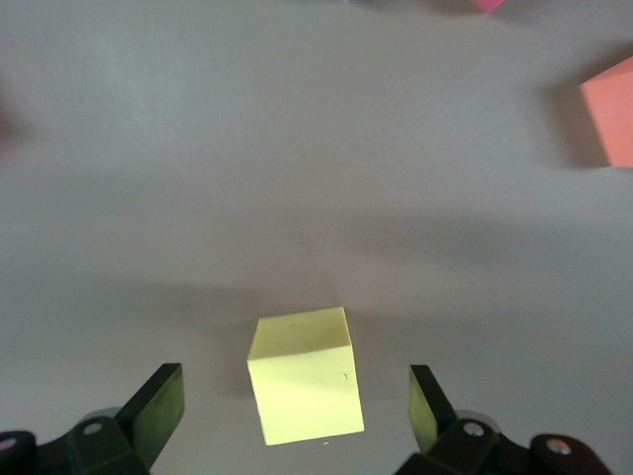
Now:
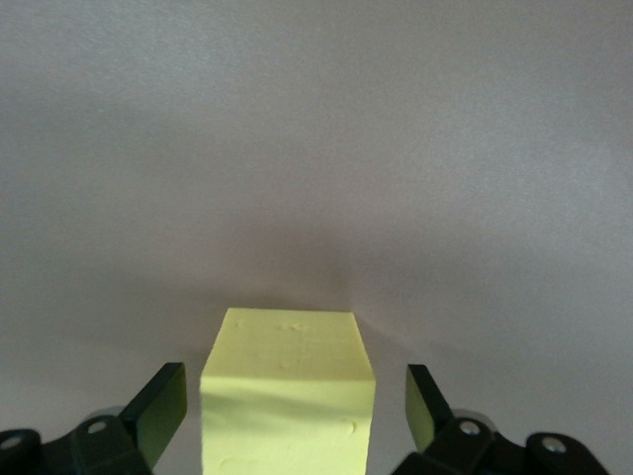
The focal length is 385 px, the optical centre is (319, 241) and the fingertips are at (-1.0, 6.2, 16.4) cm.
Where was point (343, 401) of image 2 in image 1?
[335, 361]
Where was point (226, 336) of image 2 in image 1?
[261, 336]
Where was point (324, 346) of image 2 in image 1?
[323, 331]
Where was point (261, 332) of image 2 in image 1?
[282, 329]
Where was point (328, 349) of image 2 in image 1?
[326, 333]
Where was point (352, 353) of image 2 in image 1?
[340, 332]
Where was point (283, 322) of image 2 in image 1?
[295, 321]
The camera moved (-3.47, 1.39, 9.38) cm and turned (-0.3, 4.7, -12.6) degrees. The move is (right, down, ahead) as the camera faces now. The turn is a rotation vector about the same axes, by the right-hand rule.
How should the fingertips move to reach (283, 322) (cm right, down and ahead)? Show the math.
In image 1: (295, 321)
Lens distortion: small
Without the rotation = (295, 321) rotated by (0.3, -4.7, 12.6) degrees = (246, 309)
Parallax in x = 246 - 283 = -37 px
Pixels from centre = 246 - 319 = -73 px
Depth = (focal length * move right - pixels from centre * move ahead) / parallax = (385 * (-3.47) - (-73) * 9.38) / (-37) = (-1335.95 - (-684.74)) / (-37) = -651.21 / (-37) = 17.6 cm
Right of the camera = (x - centre x) * depth / focal length = (283 - 319) * 17.6 / 385 = -1.6 cm
Down from the camera = (y - centre y) * depth / focal length = (322 - 241) * 17.6 / 385 = 3.7 cm
From the fingertips = (right, down, depth) - fingertips = (-1.6, 3.7, 17.6) - (-1.0, 6.2, 16.4) = (-0.6, -2.5, 1.2) cm
Would the fingertips close on that exact spot? no
